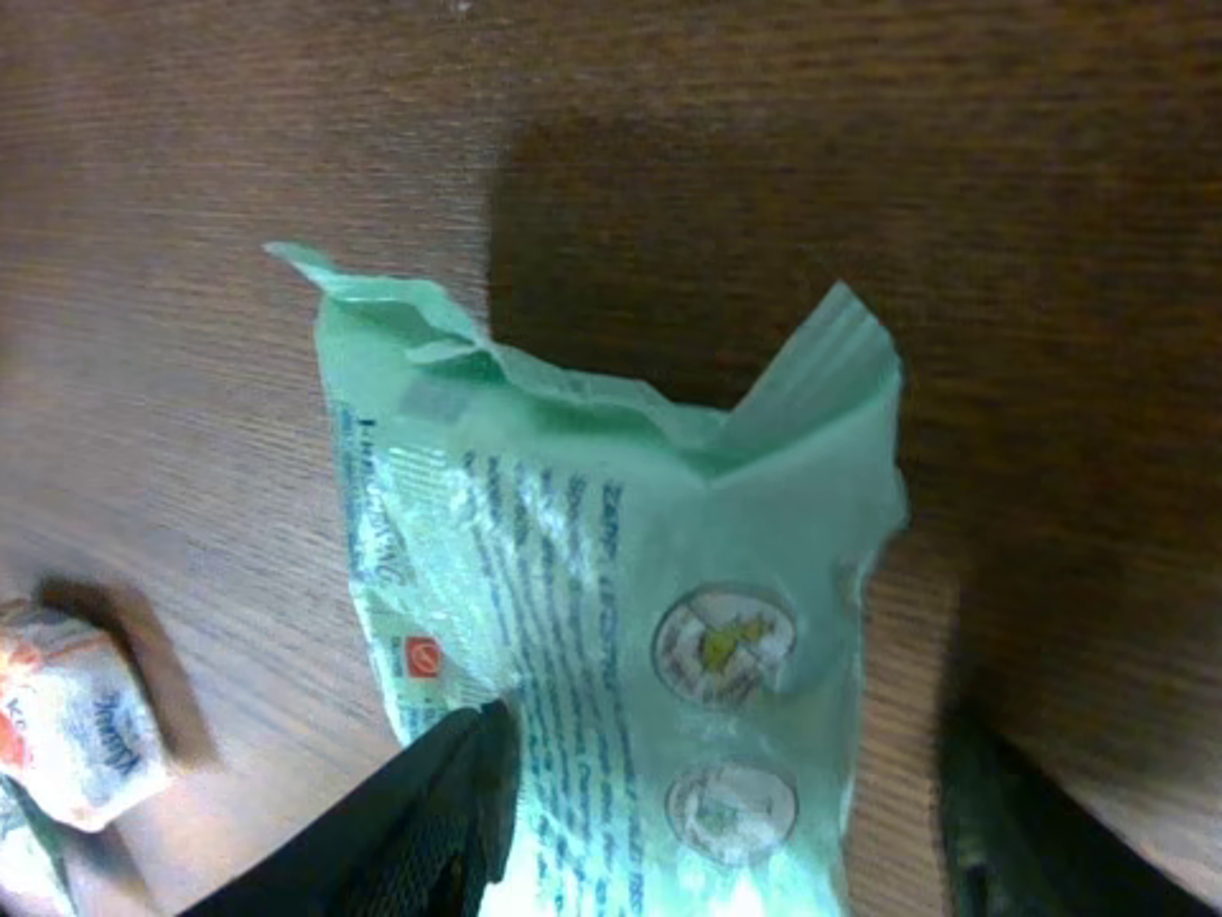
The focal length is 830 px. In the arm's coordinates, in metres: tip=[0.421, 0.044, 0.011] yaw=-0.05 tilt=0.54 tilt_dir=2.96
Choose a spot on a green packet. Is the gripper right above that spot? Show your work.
Green packet: at (617, 543)
Spot straight below the gripper: (706, 759)
Error right in the picture ≈ -0.004 m
Error up in the picture ≈ 0.030 m
Picture right, in the arm's axes = (cos(yaw), sin(yaw)) = (cos(-0.05), sin(-0.05)) = (0.999, -0.050)
Picture up, in the arm's axes = (-sin(yaw), cos(yaw)) = (0.050, 0.999)
Move = error right · picture right + error up · picture up = -0.004 · (0.999, -0.050) + 0.030 · (0.050, 0.999) = (-0.002, 0.030) m
New position = tip + move = (0.421, 0.044) + (-0.002, 0.030) = (0.419, 0.074) m
Length of the move = √((-0.002)² + 0.030²) = 0.030 m
Lined up (within 0.02 m)? 0.030 ≥ 0.02, so no
